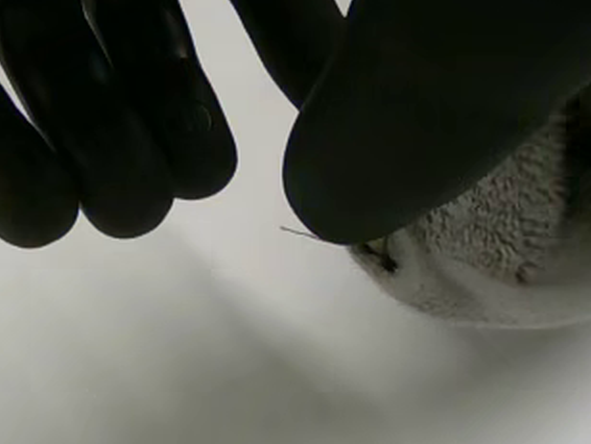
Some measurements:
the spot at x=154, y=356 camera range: 8.9 inches.
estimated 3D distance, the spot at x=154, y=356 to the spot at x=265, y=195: 2.8 inches.
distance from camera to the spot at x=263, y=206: 10.3 inches.
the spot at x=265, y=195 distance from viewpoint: 10.5 inches.
